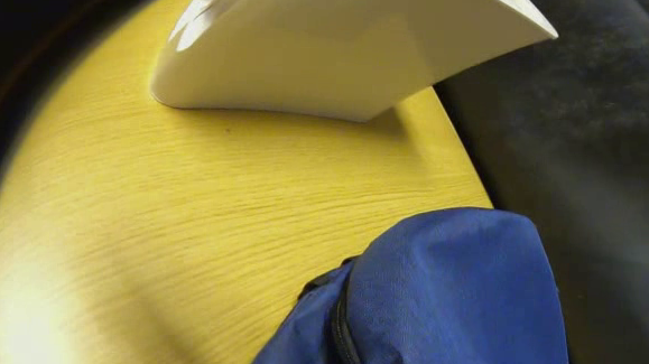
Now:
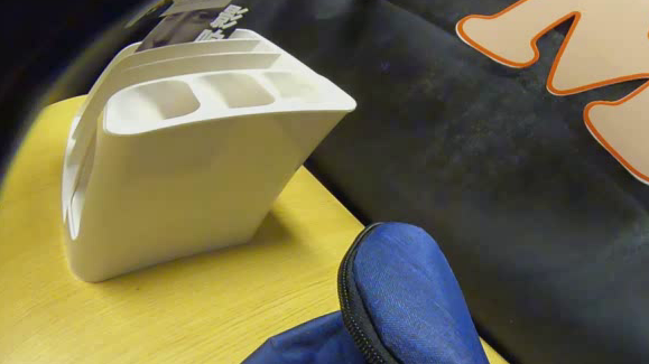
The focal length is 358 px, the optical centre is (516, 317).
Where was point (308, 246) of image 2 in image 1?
[419, 150]
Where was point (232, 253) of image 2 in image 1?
[342, 129]
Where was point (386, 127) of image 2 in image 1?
[539, 67]
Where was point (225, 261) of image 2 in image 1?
[333, 134]
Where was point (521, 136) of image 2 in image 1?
out of view
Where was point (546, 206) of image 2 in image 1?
out of view
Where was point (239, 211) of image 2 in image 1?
[380, 86]
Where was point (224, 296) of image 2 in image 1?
[320, 171]
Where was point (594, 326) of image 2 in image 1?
out of view
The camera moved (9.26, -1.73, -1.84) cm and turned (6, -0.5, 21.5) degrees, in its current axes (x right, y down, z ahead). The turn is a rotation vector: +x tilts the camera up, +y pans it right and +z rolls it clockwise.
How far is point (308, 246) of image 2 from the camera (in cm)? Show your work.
Match in image 1: (419, 150)
Lens distortion: too large to triangulate
Estimated depth: about 39.1 cm
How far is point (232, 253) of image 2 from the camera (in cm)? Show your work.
Match in image 1: (342, 129)
Lens distortion: too large to triangulate
Estimated depth: about 28.1 cm
